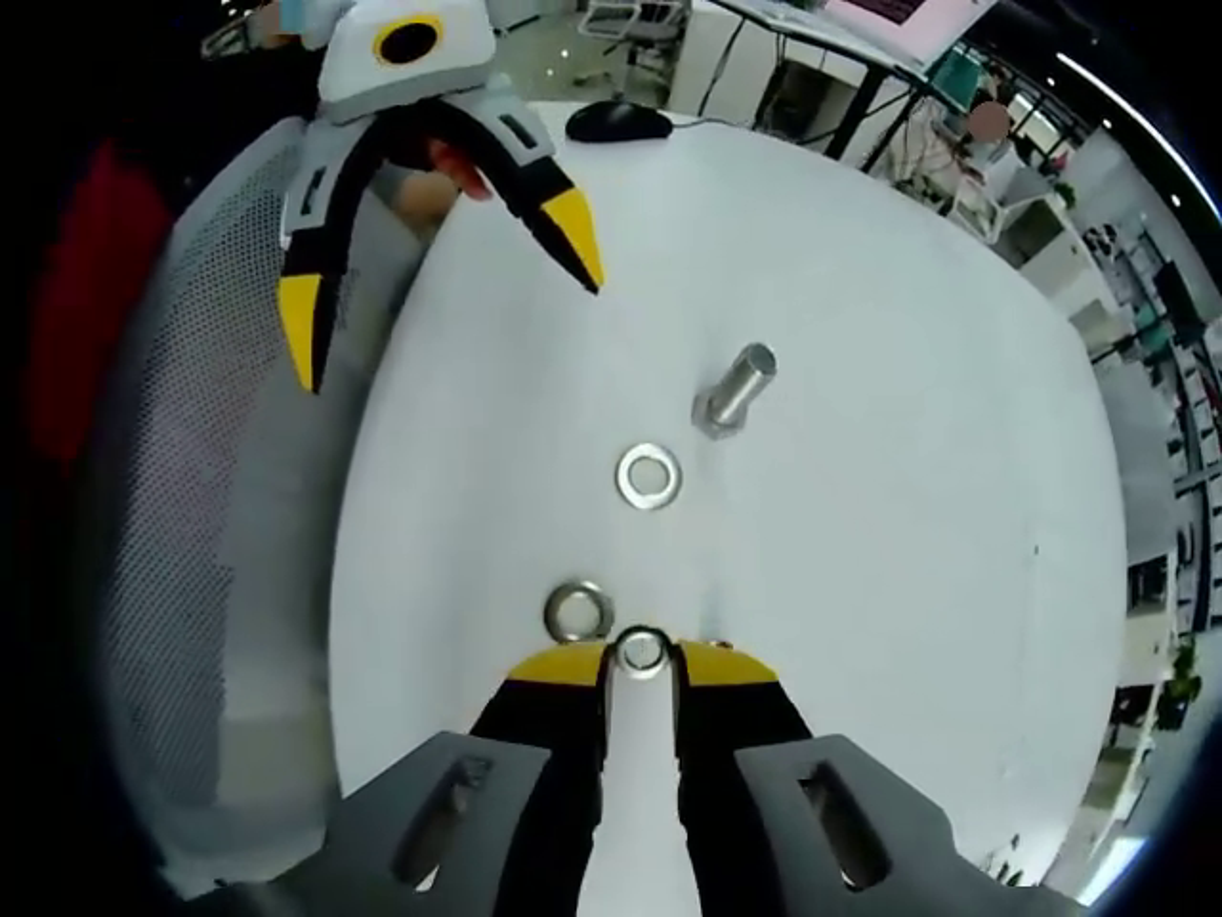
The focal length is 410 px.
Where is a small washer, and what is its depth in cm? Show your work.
Pixel: (642, 453)
Opposite edges: (649, 444), (649, 509)
Span in the image = 509 − 444 = 65 px
Real span ≈ 3.5 cm
Depth = focal length × real span / span in the image = 410 × 3.5 / 65 = 22.1 cm
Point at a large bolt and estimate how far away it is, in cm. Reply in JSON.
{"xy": [718, 409], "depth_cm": 20.7}
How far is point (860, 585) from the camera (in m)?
0.213
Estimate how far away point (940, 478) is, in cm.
24.2
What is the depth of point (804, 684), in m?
0.194
